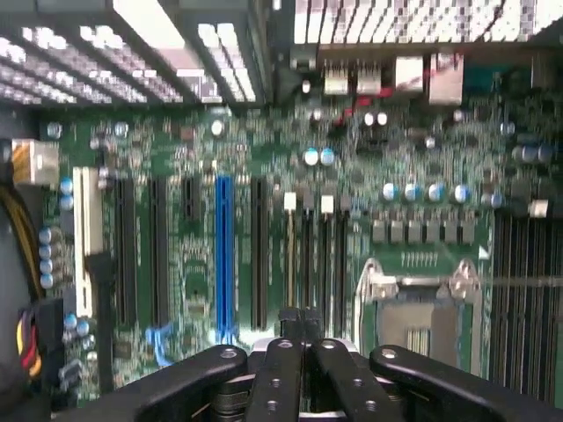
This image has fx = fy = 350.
Prompt: Is the point at (237, 381) in front of the point at (145, 311), as seen from the camera? Reply YES or NO.
Response: YES

Prompt: Is the point at (310, 33) farther from the camera than the point at (477, 68), or is it the other way around?
Response: point at (477, 68)

Prompt: What's the camera's distance to the point at (119, 141) in centimetres? Number only.
Response: 21.0

Prompt: How far is the silver CPU socket at (422, 309) from where the picture was taken in centimetres? Number only.
Response: 20.6

Prompt: How far does the camera sit from the point at (525, 148) in centimetres? Number only.
Response: 19.7

